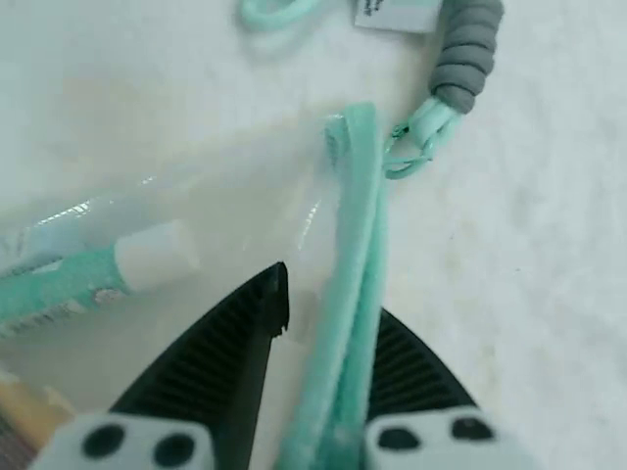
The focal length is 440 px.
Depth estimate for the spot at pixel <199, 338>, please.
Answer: ~102 millimeters.
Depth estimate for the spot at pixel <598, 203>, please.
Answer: ~140 millimeters.
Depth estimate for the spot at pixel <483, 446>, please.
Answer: ~73 millimeters.
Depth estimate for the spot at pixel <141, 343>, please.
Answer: ~160 millimeters.
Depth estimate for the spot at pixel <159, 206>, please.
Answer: ~157 millimeters.
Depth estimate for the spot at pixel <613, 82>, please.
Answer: ~137 millimeters.
